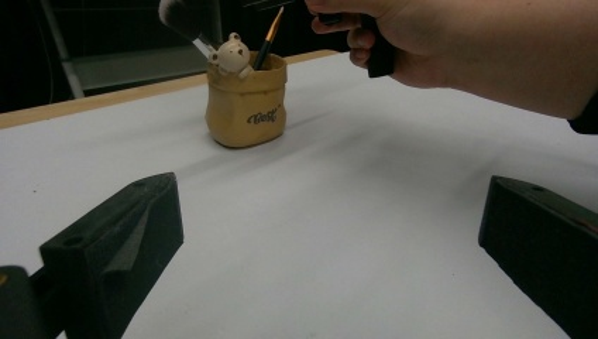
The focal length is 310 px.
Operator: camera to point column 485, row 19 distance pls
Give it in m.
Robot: 0.219 m
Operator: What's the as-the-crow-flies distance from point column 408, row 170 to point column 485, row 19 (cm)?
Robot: 14.0 cm
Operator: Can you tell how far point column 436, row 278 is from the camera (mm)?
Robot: 200 mm
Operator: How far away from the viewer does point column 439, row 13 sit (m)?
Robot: 0.228 m
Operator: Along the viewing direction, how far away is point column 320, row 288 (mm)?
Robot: 188 mm
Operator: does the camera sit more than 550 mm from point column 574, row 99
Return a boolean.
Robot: False
